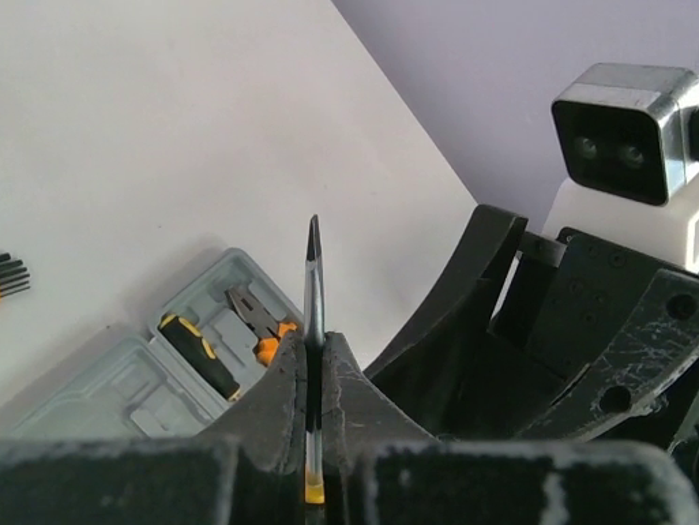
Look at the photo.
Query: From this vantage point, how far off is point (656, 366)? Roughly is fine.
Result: I'd estimate 15 cm.
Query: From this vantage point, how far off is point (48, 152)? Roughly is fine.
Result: I'd estimate 44 cm.
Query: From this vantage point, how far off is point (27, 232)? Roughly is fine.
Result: I'd estimate 41 cm.
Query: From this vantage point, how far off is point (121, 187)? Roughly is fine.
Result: I'd estimate 47 cm.
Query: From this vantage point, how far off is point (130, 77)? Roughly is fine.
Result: I'd estimate 52 cm.
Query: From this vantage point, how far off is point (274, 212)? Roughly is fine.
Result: I'd estimate 56 cm.
